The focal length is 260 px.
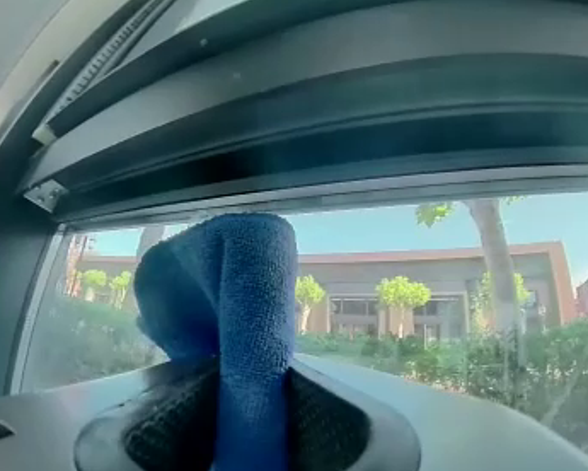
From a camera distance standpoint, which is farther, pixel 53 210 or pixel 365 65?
pixel 53 210

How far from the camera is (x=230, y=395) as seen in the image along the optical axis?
0.083 m

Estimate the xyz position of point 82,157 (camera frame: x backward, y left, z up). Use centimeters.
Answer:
(-15.6, 16.3, 6.1)

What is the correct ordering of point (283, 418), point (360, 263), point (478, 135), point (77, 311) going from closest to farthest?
point (283, 418) < point (478, 135) < point (360, 263) < point (77, 311)

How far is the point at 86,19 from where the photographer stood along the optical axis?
108.7 centimetres

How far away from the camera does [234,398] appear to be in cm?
8.3

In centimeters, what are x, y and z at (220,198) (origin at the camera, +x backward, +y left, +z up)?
(-19.1, 5.6, 2.8)

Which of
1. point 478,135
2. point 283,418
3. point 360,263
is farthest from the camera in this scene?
point 360,263

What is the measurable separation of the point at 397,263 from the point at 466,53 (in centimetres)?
12.9

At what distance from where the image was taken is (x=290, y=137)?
16.0cm

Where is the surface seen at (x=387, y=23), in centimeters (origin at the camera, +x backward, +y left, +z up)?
(-11.2, -5.3, 11.1)

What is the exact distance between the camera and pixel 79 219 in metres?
0.254

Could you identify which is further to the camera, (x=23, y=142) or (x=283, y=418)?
(x=23, y=142)

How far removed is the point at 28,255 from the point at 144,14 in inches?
19.56

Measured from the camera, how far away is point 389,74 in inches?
3.92

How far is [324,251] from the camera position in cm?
19.0

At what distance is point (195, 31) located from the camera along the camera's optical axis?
0.472ft

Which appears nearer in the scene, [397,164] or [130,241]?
[397,164]

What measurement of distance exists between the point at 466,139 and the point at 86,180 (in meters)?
0.339

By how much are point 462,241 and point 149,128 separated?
0.715ft

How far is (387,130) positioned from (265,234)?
100 mm

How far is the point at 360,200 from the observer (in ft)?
0.585

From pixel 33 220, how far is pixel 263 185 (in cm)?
31.6
